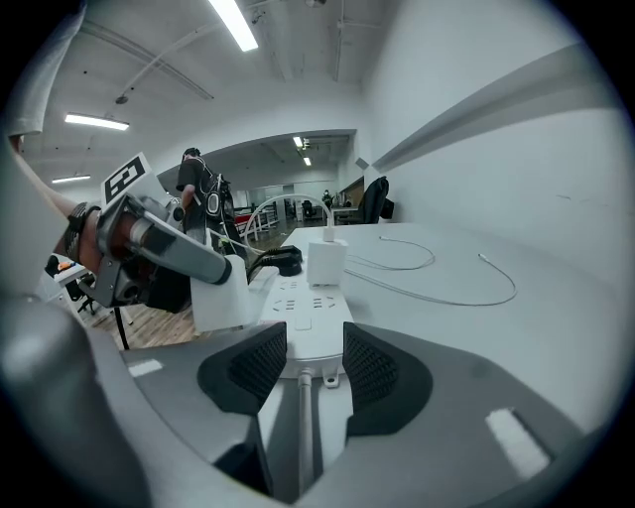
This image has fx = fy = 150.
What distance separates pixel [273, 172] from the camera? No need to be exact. Around 478cm.
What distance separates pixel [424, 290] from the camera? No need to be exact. Around 20cm.
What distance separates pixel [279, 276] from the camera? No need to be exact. Around 23cm.
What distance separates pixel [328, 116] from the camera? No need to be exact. Around 210cm.
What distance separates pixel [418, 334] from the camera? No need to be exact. Around 13cm.
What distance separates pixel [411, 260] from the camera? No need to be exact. Around 31cm.
